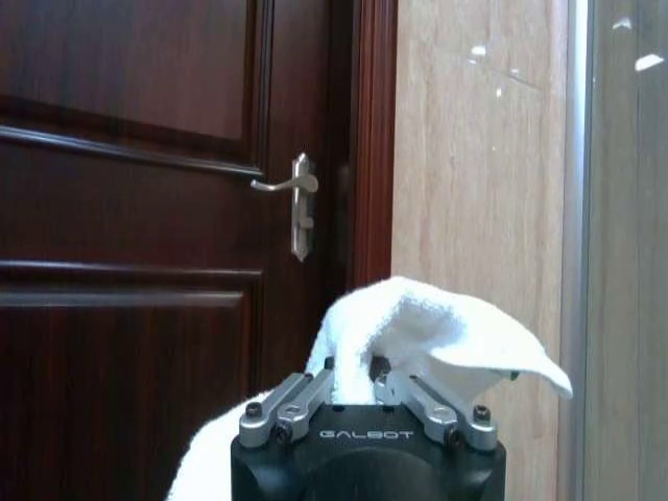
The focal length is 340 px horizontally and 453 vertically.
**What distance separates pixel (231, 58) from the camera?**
approximately 58.5 cm

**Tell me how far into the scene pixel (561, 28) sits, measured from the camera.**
approximately 78.5 cm

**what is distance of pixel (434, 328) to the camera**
approximately 21.4 cm

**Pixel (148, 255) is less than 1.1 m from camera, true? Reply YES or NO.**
YES

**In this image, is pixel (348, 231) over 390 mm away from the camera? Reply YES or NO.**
YES

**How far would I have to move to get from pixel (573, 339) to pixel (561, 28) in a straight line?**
approximately 54.0 cm

